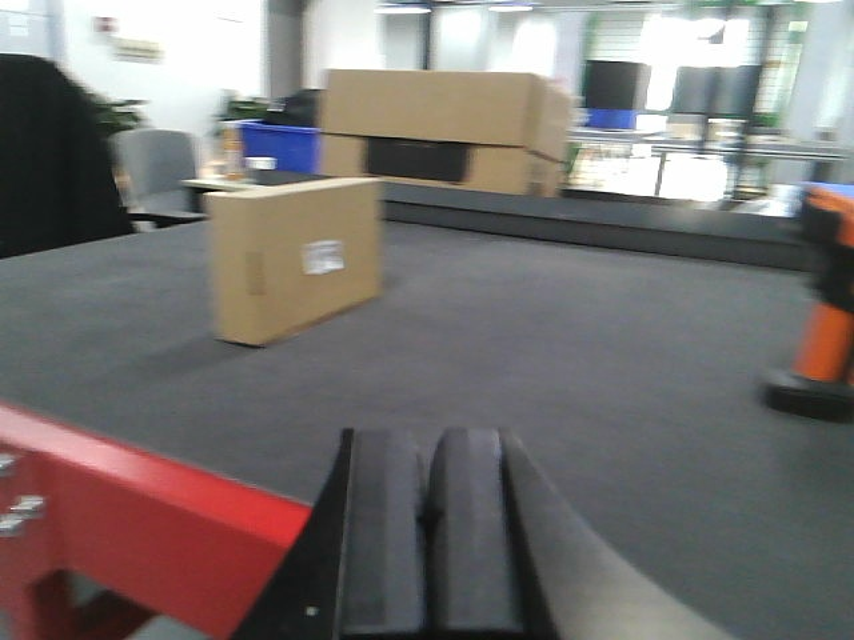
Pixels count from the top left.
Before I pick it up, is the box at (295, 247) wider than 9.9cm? yes
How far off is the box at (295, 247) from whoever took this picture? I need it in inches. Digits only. 25.5
